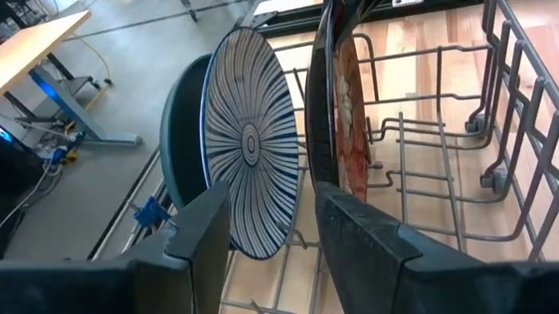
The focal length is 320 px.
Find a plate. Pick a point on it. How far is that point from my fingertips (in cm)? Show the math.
Where the fingertips would meet: at (274, 194), depth ≈ 11.0 cm
Plate: at (247, 113), depth ≈ 30.9 cm
Ahead = object depth − fingertip depth = 30.9 − 11.0 = 19.9 cm
Right of the fingertips ≈ -0.8 cm
Down from the fingertips ≈ -4.3 cm
Distance = √(ahead² + right² + down²) = √(19.9² + (-0.8)² + (-4.3)²) = 20.4 cm
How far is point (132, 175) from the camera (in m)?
1.904
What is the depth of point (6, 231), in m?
1.892
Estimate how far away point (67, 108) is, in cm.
199.8
